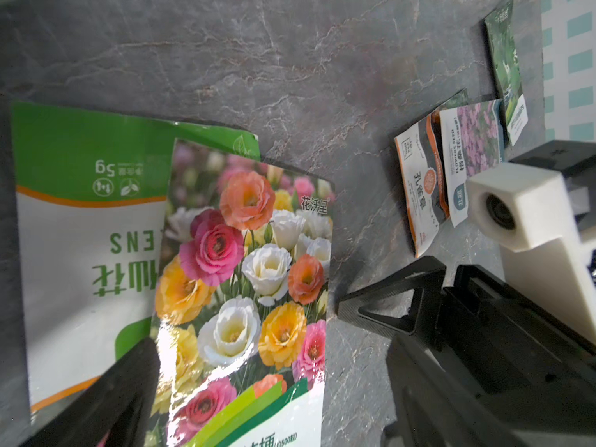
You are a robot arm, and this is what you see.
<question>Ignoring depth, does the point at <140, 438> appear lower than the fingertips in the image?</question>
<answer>yes</answer>
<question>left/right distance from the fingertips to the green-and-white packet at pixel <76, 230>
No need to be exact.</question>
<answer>left by 0.08 m</answer>
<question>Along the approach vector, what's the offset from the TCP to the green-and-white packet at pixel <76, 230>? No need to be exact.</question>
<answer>approx. 0.03 m</answer>
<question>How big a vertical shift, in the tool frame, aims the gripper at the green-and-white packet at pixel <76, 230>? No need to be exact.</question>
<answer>up by 0.03 m</answer>
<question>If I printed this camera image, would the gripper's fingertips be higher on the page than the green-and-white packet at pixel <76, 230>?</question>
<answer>no</answer>
